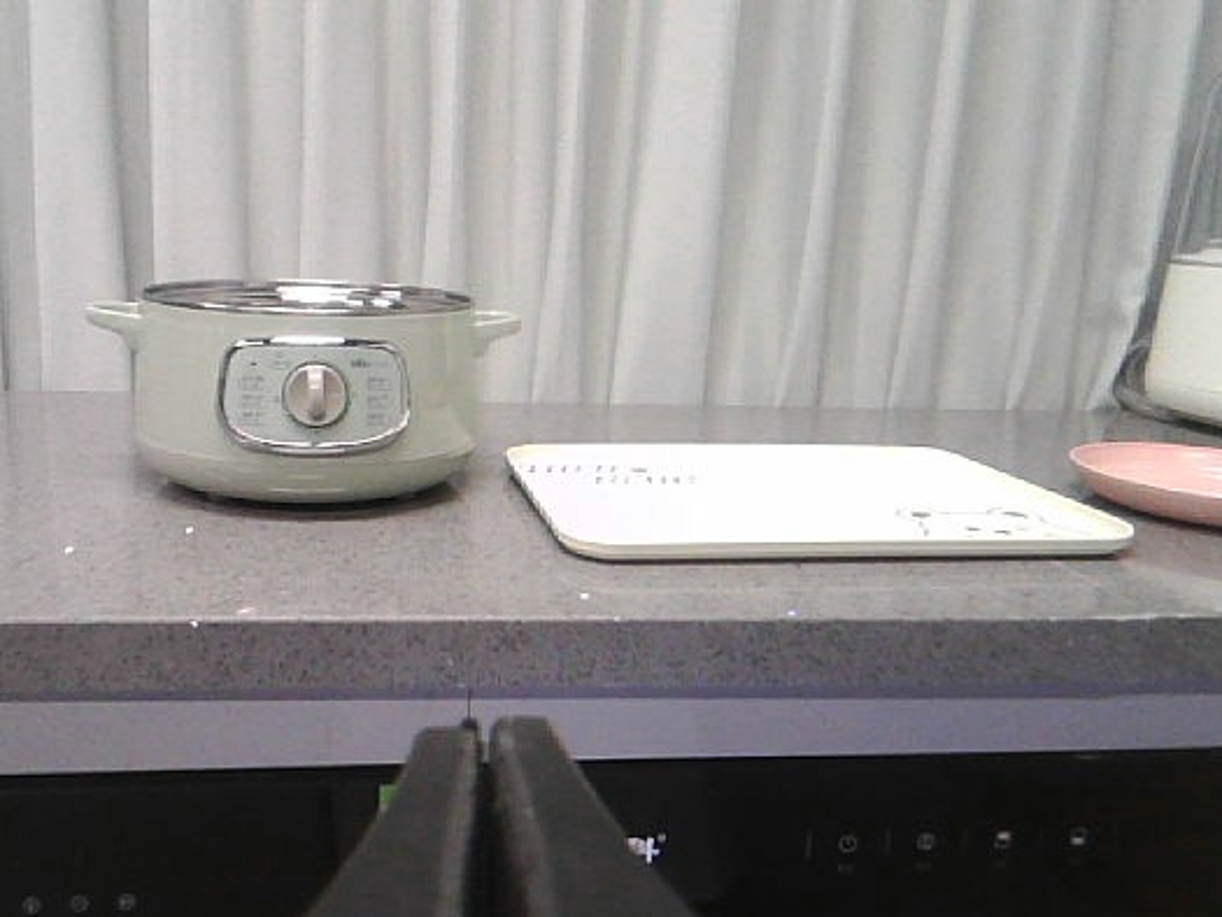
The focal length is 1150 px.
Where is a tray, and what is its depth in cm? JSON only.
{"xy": [818, 494], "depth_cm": 84.7}
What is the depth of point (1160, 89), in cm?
117.4
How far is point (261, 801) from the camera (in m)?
0.609
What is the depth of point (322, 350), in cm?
70.4
